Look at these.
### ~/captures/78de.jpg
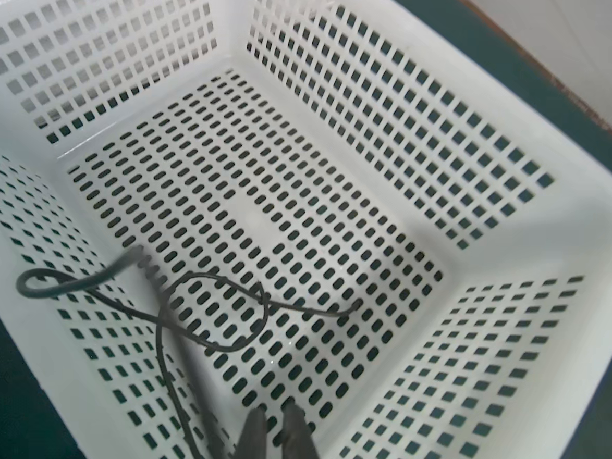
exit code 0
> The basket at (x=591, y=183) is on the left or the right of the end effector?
right
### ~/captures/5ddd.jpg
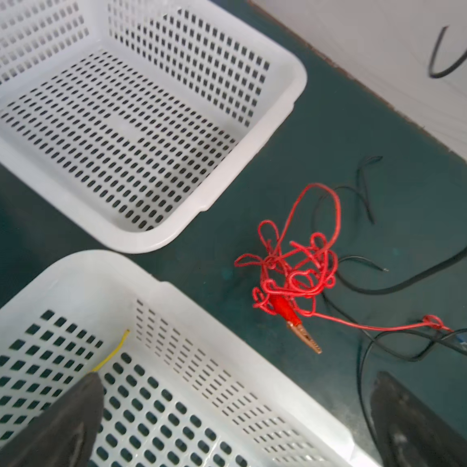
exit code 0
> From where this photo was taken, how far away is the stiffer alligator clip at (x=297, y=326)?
9.9 inches
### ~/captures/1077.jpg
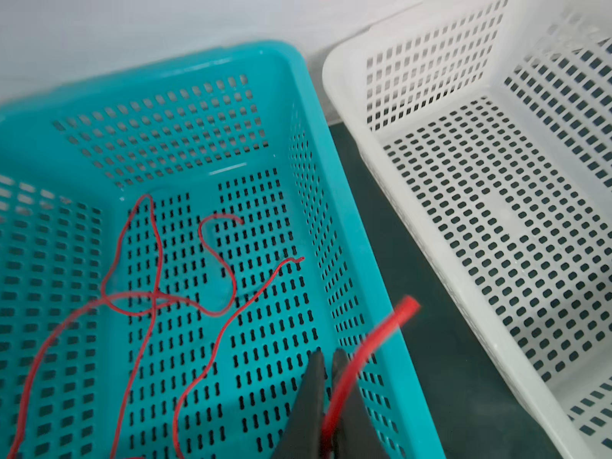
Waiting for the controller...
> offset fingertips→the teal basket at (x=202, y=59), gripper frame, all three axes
left by 3.9 inches / up by 4.1 inches / forward by 7.3 inches
